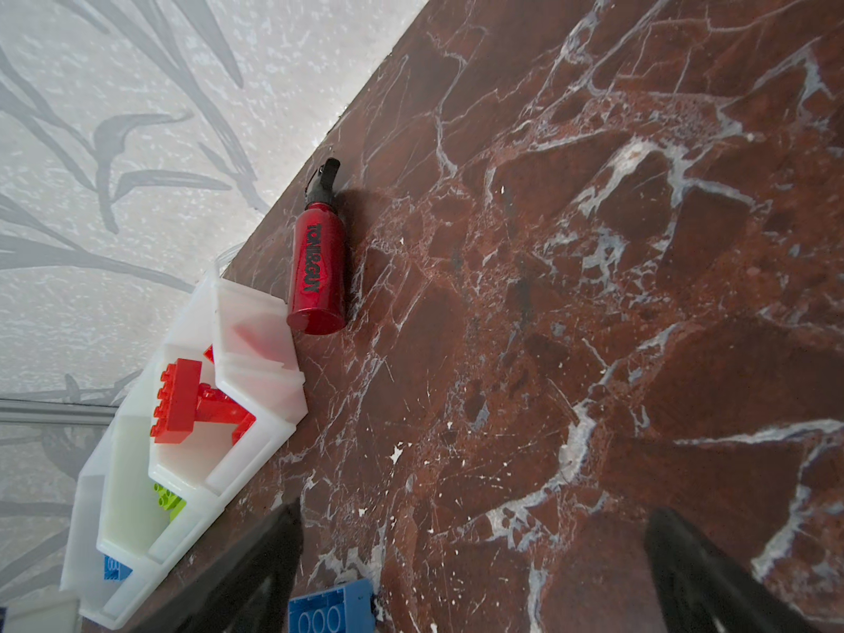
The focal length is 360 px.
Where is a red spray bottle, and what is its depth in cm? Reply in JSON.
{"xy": [318, 253], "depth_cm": 31.6}
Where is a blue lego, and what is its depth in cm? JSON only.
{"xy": [124, 572], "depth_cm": 38.3}
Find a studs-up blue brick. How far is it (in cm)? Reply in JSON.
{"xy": [335, 610], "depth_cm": 22.8}
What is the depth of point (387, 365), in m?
0.286
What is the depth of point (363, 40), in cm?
43.5
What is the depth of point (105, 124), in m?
0.414
